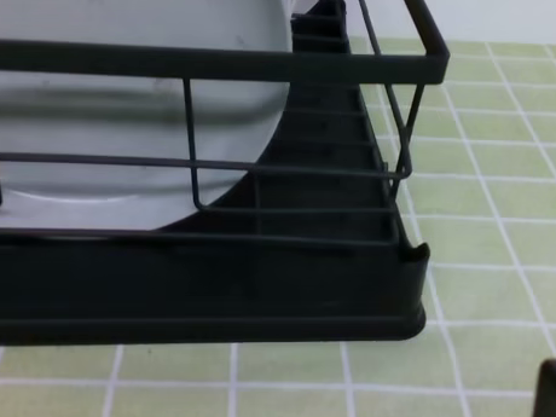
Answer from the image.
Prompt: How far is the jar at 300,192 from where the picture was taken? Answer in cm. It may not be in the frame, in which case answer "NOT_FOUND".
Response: NOT_FOUND

